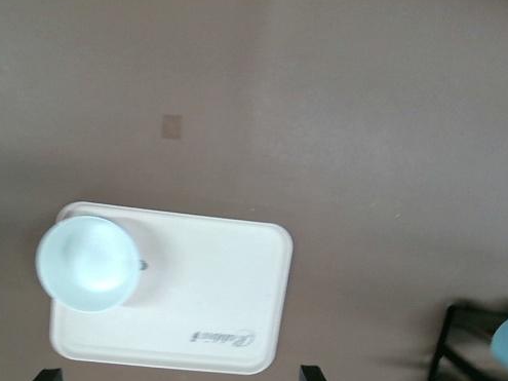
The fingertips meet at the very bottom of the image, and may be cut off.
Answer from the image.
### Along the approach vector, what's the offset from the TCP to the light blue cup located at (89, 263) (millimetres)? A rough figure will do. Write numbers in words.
Three hundred forty-five millimetres

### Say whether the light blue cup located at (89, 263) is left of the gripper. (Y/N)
Y

